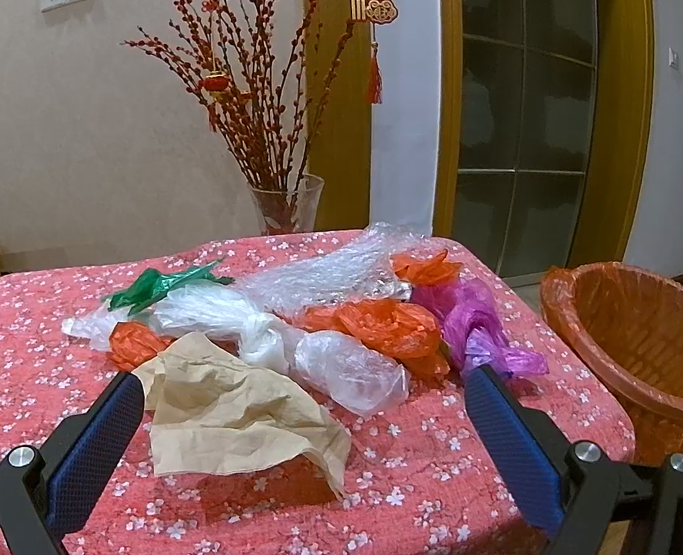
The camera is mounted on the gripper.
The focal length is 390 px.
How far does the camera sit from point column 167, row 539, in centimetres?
16.9 centimetres

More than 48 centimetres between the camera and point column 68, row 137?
Yes

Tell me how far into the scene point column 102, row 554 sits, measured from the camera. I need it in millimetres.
148 millimetres

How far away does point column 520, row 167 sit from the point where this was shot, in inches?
55.8 inches

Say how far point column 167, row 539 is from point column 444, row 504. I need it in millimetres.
165 millimetres

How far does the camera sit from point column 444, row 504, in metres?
0.203 metres

